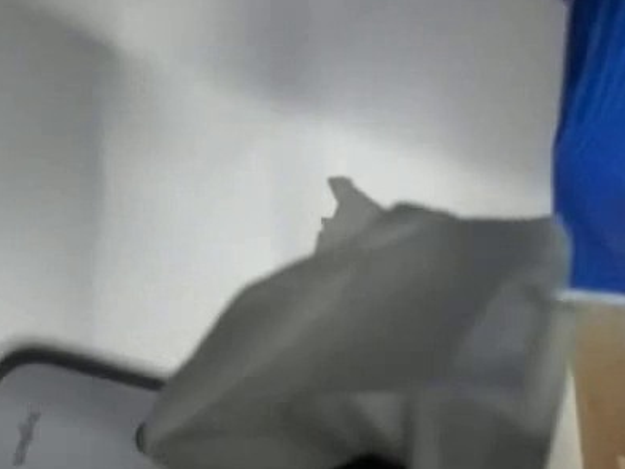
(1) If you stretched a string from the white napkin at (x=368, y=363) straight to point (x=423, y=42), how long would it be? Report lengths in m. Digits only.
Solution: 0.193
(2) how far apart point (x=56, y=2) and point (x=123, y=107)
Report lengths in m. Digits only.
Solution: 0.032
(3) 0.6 meters: is point (x=423, y=42) farther than that from the camera?
Solution: no
(4) Roughly how far is point (x=67, y=123) from point (x=379, y=398) in the actual scene? Report lengths in m. Digits only.
Solution: 0.171
